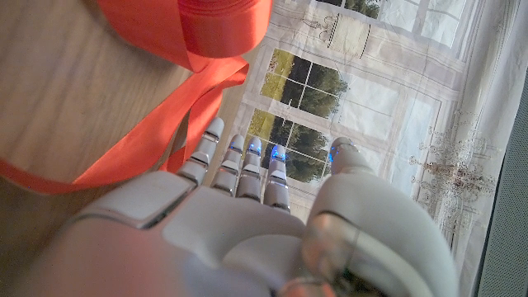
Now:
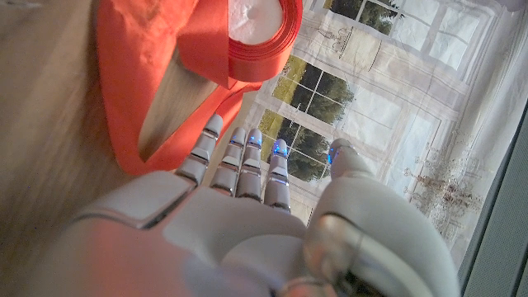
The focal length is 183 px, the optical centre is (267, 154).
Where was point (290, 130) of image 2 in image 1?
[283, 129]
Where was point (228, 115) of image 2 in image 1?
[208, 112]
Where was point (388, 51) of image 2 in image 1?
[378, 35]
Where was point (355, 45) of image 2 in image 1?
[344, 32]
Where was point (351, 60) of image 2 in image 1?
[341, 48]
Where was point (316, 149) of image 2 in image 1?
[313, 146]
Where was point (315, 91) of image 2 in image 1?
[306, 85]
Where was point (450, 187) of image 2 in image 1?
[459, 171]
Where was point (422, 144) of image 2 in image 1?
[425, 129]
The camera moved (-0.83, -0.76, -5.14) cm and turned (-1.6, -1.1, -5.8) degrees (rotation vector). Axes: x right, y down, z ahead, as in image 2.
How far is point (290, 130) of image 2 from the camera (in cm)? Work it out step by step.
Match in image 1: (283, 129)
Lens distortion: small
Corrected for the turn = (283, 129) rotated by (1.6, 1.1, 5.8) degrees = (289, 126)
Parallax in y = 126 - 130 = -4 px, too small to triangulate
Depth by eye ≈ 60.8 cm
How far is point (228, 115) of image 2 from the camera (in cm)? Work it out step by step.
Match in image 1: (208, 112)
Lens distortion: small
Corrected for the turn = (208, 112) rotated by (1.6, 1.1, 5.8) degrees = (216, 101)
Parallax in y = 101 - 115 = -14 px
Pixels from centre = 101 - 154 = -53 px
Depth = (focal length * move down - pixels from centre * move ahead) / parallax = (183 * (-0.76) - (-53) * (-5.14)) / (-14) = (-139.08 - 272.42) / (-14) = -411.5 / (-14) = 29.4 cm
